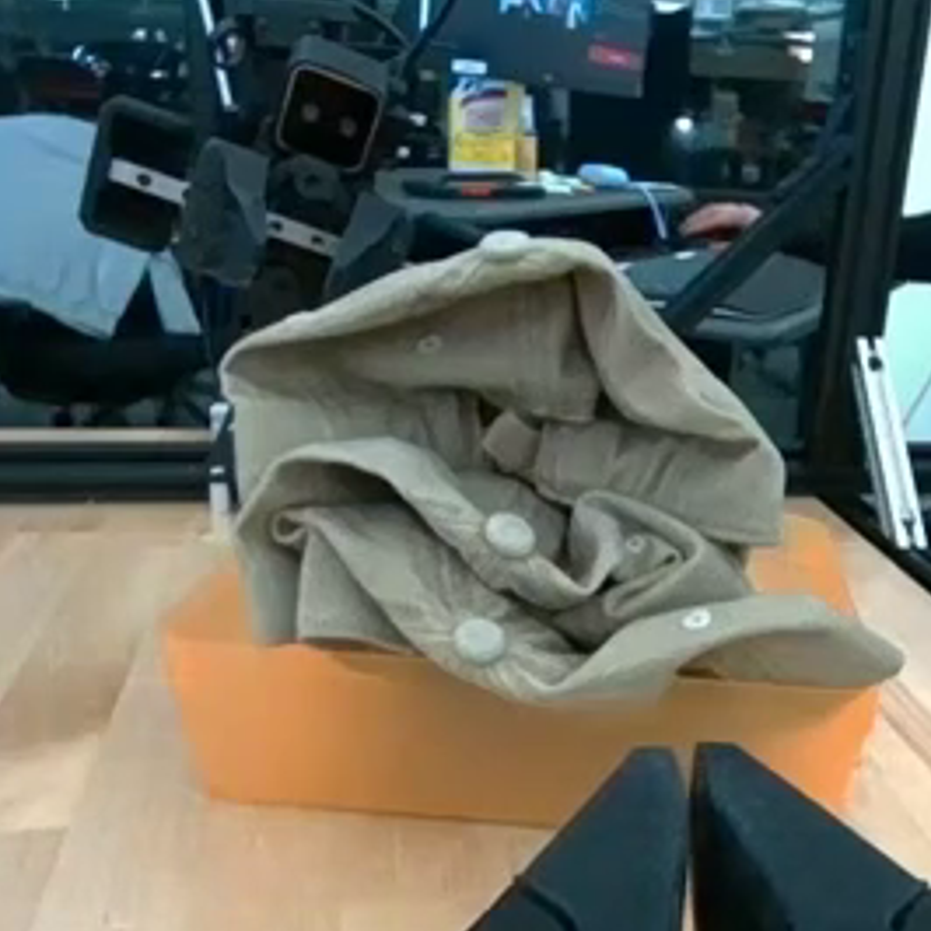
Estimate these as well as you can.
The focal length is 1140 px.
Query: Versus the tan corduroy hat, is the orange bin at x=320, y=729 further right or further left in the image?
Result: left
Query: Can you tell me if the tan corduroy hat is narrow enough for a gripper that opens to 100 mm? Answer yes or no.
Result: No.
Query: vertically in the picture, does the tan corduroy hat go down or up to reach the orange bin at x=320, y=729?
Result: down
